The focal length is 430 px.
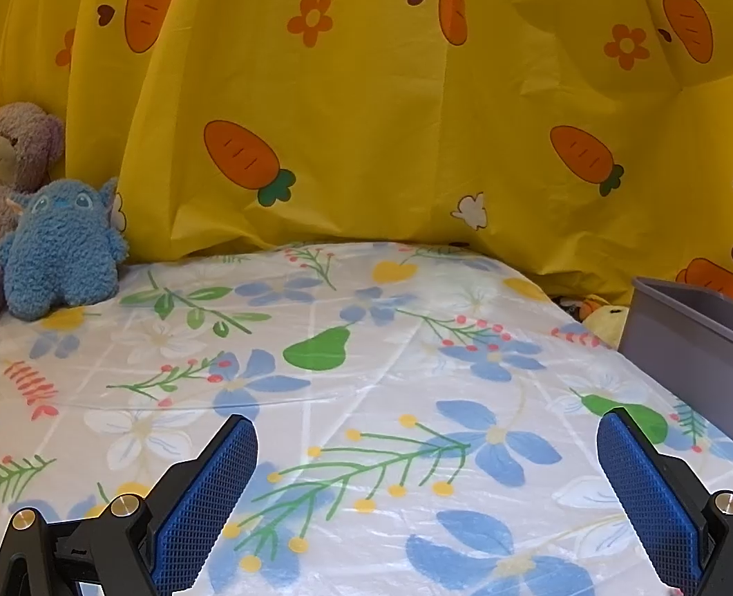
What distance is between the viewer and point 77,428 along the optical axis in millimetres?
264

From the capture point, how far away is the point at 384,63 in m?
0.491

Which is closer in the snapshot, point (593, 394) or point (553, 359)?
point (593, 394)

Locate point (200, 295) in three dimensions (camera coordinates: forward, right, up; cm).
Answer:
(48.9, -20.5, 0.3)

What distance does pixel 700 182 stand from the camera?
0.536 m

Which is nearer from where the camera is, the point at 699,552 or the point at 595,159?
the point at 699,552

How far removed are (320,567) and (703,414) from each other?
36.0cm

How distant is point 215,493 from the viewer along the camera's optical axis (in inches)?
3.37

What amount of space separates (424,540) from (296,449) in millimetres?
107

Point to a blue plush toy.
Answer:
[61,252]

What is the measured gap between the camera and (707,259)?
20.49 inches

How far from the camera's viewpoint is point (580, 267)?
0.693 meters

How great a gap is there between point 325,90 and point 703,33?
60.8 centimetres

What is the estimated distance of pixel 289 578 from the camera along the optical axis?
18.0cm

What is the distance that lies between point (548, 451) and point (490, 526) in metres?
0.086

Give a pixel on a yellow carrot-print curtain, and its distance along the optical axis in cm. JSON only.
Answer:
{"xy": [433, 69], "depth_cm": 47.8}

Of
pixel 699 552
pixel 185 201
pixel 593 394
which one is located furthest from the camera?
pixel 185 201

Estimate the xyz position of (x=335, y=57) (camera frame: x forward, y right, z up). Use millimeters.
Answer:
(515, -53, 330)

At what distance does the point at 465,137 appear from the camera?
1.753 ft
